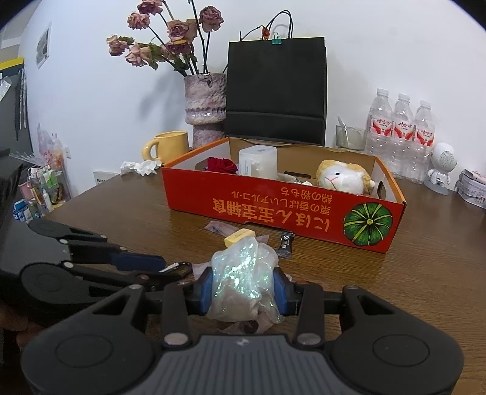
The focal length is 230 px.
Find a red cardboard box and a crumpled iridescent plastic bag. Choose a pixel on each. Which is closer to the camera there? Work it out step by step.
Red cardboard box: at (272, 209), depth ≈ 27.8 cm
Crumpled iridescent plastic bag: at (243, 273), depth ≈ 13.1 cm
Depths: 13.1 < 27.8
Closer to the camera: crumpled iridescent plastic bag
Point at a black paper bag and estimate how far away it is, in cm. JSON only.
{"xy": [276, 91], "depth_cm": 47.9}
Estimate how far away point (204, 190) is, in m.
0.305
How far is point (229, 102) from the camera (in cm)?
54.0
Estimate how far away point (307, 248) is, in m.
0.263
